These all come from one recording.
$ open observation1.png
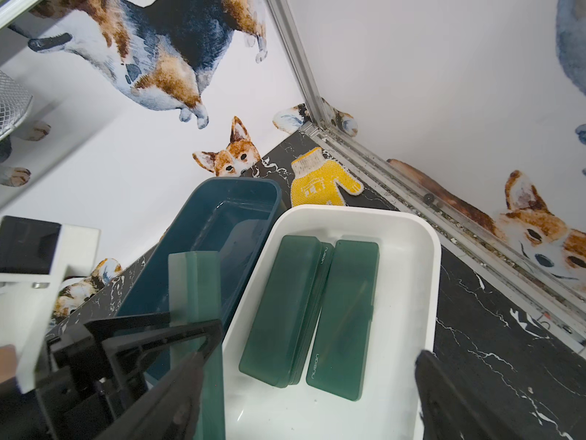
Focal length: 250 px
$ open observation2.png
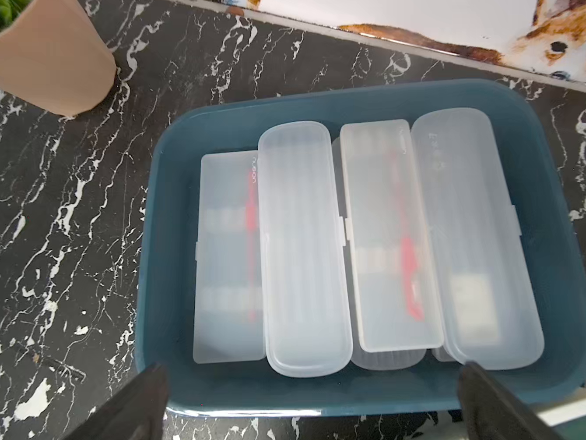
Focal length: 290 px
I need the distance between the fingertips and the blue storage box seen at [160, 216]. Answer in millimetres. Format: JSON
{"value_mm": 227}

